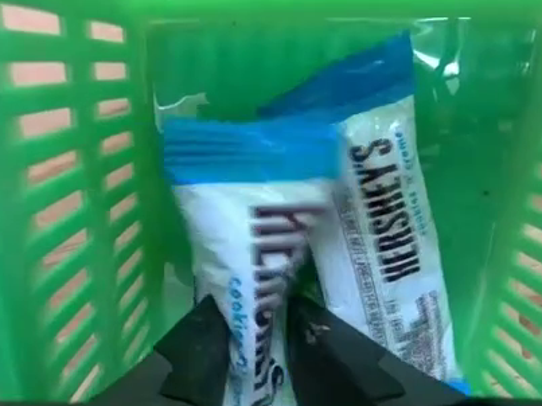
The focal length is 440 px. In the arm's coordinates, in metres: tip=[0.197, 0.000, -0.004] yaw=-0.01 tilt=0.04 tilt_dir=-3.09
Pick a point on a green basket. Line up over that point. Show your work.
Green basket: pixel (18, 198)
Going straight down, the gripper lands at: (261, 317)
Gap right in the picture ≈ -0.036 m
Gap up in the picture ≈ 0.041 m
Picture right, in the arm's axes = (cos(yaw), sin(yaw)) = (cos(-0.01), sin(-0.01)) = (1.000, -0.010)
Picture up, in the arm's axes = (-sin(yaw), cos(yaw)) = (0.010, 1.000)
Move = gap right × picture right + gap up × picture up = -0.036 × (1.000, -0.010) + 0.041 × (0.010, 1.000) = (-0.036, 0.041) m
New position = tip + move = (0.197, 0.000) + (-0.036, 0.041) = (0.161, 0.041) m
Length of the move = √((-0.036)² + 0.041²) = 0.055 m
Already lined up (within 0.02 m)? 0.055 ≥ 0.02, so no
